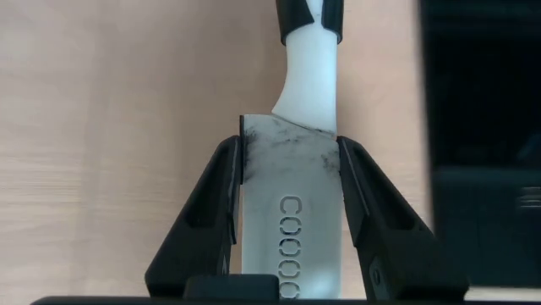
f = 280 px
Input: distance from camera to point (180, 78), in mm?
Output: 186
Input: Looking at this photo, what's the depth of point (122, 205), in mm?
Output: 166
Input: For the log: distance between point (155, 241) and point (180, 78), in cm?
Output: 10.5
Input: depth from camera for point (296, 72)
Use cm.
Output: 13.0
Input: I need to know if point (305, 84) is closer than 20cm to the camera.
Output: Yes.
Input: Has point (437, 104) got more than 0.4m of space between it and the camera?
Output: No.
